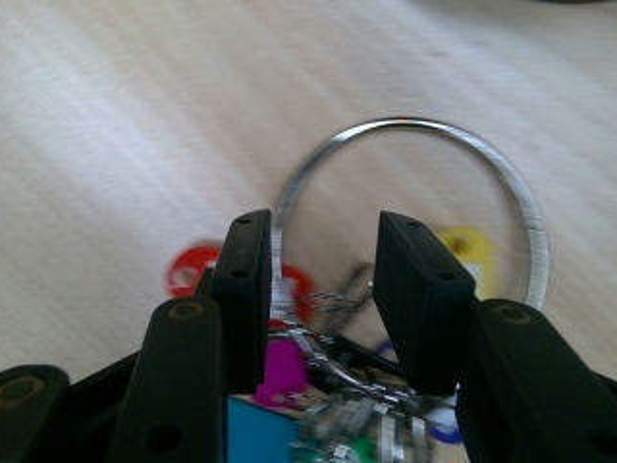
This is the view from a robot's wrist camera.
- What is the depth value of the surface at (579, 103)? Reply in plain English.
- The estimated depth of the surface at (579, 103) from the camera is 135 mm.
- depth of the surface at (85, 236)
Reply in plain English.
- From the lens, the surface at (85, 236) is about 138 mm away.
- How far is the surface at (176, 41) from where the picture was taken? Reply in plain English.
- The z-distance from the camera to the surface at (176, 41) is 128 mm.
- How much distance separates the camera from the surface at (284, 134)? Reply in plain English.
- In camera coordinates, the surface at (284, 134) has a depth of 134 mm.
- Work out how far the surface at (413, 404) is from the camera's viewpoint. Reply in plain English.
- The z-distance from the camera to the surface at (413, 404) is 135 mm.
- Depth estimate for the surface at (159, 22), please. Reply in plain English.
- By my estimate, the surface at (159, 22) is 127 mm from the camera.
